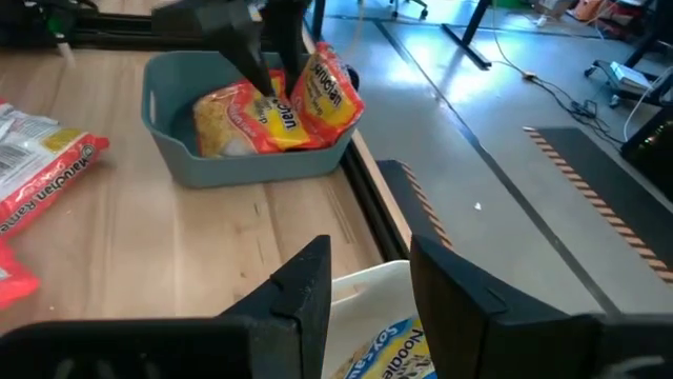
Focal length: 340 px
Camera-to-blue packet at <394, 353> range?
Answer:
approx. 0.21 m
Need depth of the spot at <342, 66> from the camera.
Answer:
approx. 0.36 m
Could you check which is nearer to the camera, the spot at <516, 204> or the spot at <523, 60>?
Answer:
the spot at <516, 204>
Tell me how far into the scene the spot at <379, 84> sits, measured from the camera.
Answer:
approx. 2.27 m
The spot at <118, 84> or the spot at <576, 53>: which one is farther away from the camera?
Answer:
the spot at <576, 53>
how far away is the spot at <569, 95> from the camera in this shot
Answer:
approx. 2.73 m
Taking depth into account, what's the distance between the spot at <569, 95> and the blue packet at <394, 353>?
Answer:
approx. 3.21 m
